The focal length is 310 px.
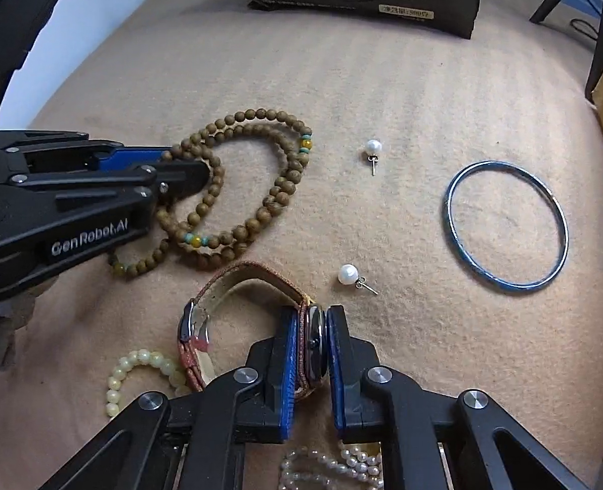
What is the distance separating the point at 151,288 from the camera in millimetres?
146

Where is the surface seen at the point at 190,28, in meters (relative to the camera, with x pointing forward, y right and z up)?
(0.262, -0.123, 0.233)

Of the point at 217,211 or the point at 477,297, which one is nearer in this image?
the point at 477,297

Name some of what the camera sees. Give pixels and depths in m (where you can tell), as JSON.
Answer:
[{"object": "blue-grey bangle", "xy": [505, 225]}, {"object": "pale bead bracelet", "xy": [136, 369]}, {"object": "brown strap", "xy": [237, 275], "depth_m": 0.129}, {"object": "pearl strand", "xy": [329, 481]}]

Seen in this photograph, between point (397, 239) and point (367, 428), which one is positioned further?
point (397, 239)

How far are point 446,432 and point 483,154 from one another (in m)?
0.138

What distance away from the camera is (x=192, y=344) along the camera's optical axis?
0.118 meters

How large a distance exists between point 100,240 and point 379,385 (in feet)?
0.311

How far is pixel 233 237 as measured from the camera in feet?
0.473

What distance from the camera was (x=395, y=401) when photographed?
6.7 cm

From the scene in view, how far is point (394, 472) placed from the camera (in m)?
0.047

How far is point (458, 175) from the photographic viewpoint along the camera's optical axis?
0.137 meters

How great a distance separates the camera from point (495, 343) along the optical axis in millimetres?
105

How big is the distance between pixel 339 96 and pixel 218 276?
127 millimetres

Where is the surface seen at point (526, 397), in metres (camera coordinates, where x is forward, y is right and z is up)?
(0.093, 0.092, -0.065)

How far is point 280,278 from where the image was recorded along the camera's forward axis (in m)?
0.122

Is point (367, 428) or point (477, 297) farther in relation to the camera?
point (477, 297)

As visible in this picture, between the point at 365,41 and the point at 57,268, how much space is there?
0.238 meters
